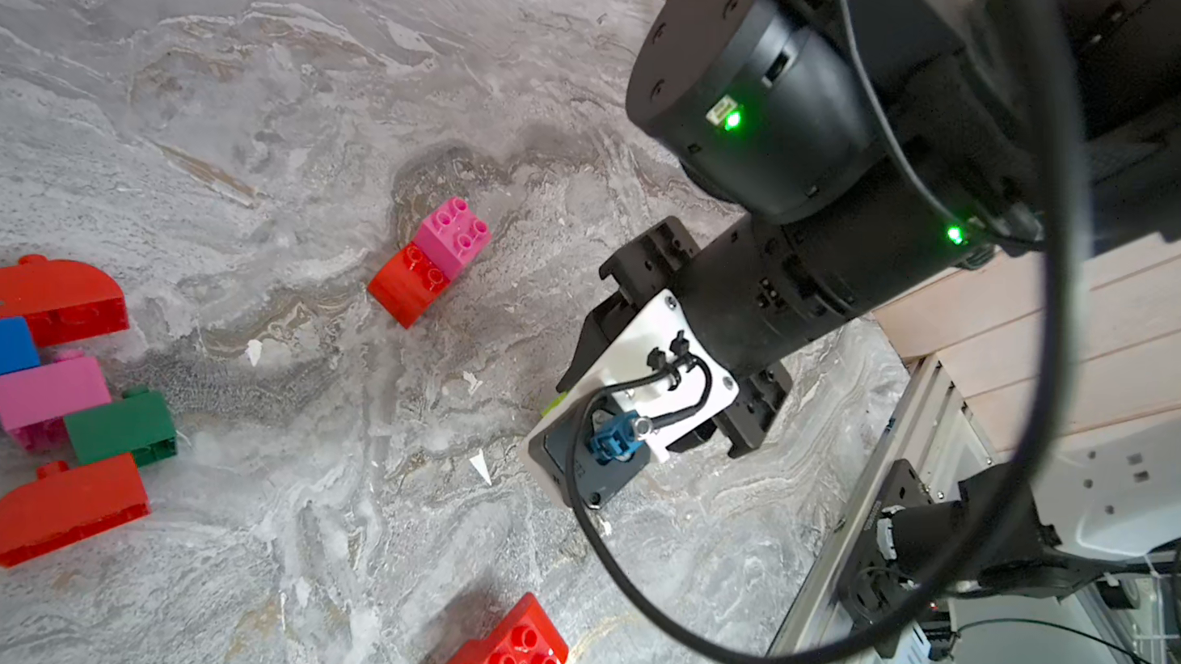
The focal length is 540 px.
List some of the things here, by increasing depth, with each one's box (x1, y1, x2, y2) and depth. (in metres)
1. green toy brick: [65, 387, 176, 466], 0.209 m
2. red toy brick: [368, 243, 451, 329], 0.302 m
3. pink toy brick: [413, 197, 491, 281], 0.306 m

